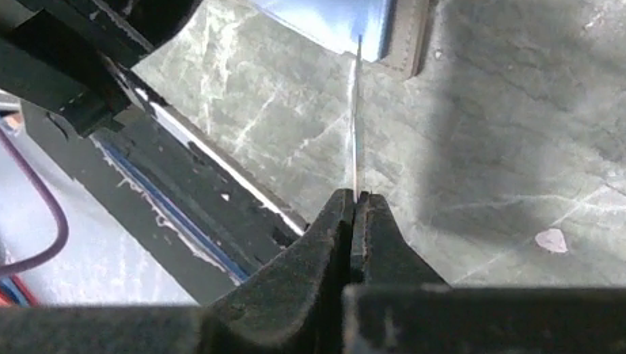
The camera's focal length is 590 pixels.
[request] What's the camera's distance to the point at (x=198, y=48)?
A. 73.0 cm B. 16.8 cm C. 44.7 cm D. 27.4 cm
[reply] D
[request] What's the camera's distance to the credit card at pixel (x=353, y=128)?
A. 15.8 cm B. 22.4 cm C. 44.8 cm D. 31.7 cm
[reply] B
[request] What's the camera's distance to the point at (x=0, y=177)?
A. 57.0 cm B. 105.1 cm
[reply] A
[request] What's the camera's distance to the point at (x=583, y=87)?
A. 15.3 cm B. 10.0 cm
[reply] A
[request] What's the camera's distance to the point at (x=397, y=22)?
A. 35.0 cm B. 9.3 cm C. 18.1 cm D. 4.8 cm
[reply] C
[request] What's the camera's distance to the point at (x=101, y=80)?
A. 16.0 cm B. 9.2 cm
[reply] A
